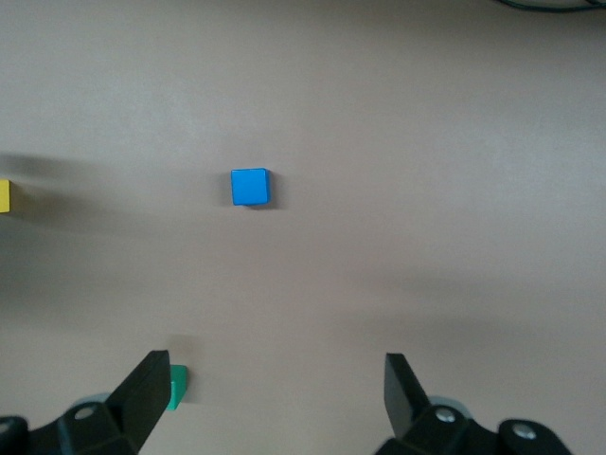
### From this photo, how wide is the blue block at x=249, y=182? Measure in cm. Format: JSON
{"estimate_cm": 5.1}

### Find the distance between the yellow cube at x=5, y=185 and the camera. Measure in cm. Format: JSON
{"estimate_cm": 55.2}

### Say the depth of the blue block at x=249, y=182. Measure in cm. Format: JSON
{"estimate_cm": 50.8}

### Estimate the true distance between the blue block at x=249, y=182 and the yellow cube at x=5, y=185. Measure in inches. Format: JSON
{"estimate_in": 15.0}

